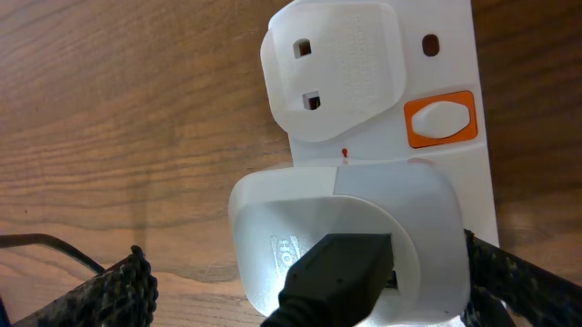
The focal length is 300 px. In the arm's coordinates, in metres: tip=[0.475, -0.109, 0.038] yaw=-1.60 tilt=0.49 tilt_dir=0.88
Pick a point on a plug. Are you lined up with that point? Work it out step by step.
Plug: at (332, 55)
Going straight down, the gripper lands at: (287, 270)
Gap right in the image ≈ 0.008 m
Gap up in the image ≈ 0.069 m
Image right, in the arm's axes = (cos(yaw), sin(yaw)) = (cos(-1.60), sin(-1.60)) = (-0.029, -1.000)
Image up, in the arm's axes = (-sin(yaw), cos(yaw)) = (1.000, -0.029)
Move = gap right * image right + gap up * image up = 0.008 * (-0.029, -1.000) + 0.069 * (1.000, -0.029) = (0.069, -0.010) m
New position = tip + move = (0.475, -0.109) + (0.069, -0.010) = (0.544, -0.119) m
Length of the move = sqrt(0.069^2 + (-0.010)^2) = 0.070 m
Lined up (within 0.02 m)? 0.070 >= 0.02, so no
